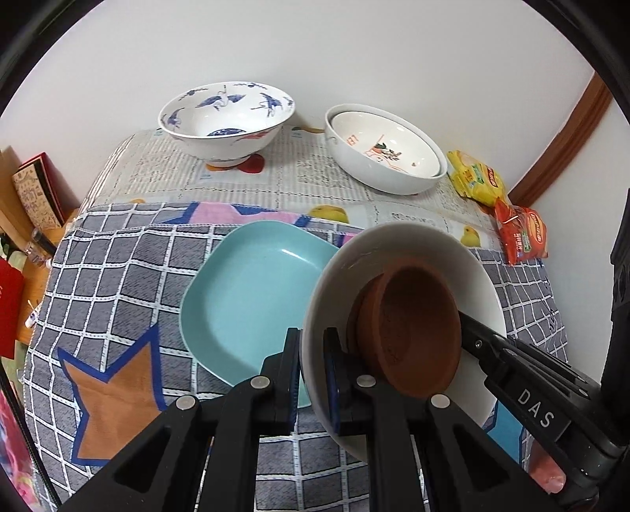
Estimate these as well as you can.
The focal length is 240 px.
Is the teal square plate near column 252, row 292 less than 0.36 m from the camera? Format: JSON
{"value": true}
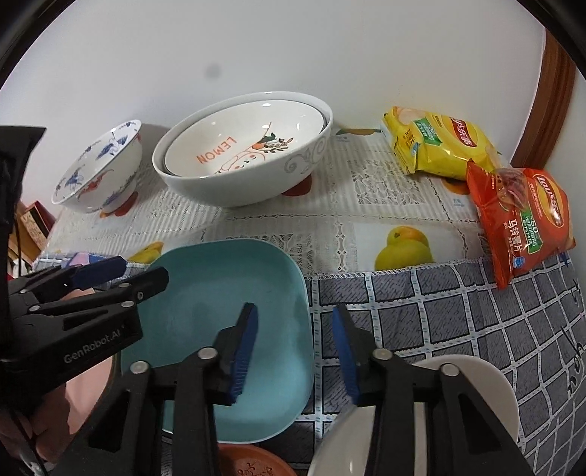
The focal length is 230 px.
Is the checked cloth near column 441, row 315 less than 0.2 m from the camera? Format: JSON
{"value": true}
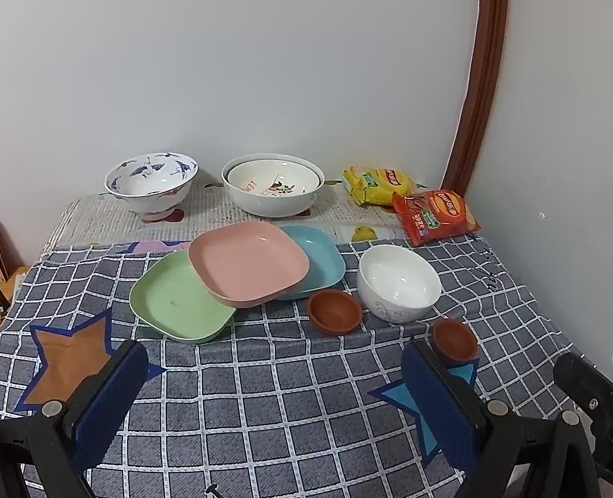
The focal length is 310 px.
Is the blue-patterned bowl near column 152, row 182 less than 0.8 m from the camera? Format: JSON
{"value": true}
